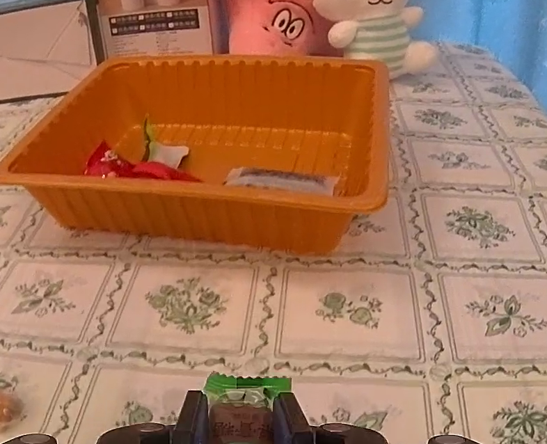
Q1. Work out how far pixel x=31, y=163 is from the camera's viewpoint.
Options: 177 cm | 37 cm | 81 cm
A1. 37 cm

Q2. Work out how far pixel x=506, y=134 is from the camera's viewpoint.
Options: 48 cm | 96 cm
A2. 48 cm

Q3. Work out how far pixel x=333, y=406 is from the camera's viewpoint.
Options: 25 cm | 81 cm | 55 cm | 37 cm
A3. 25 cm

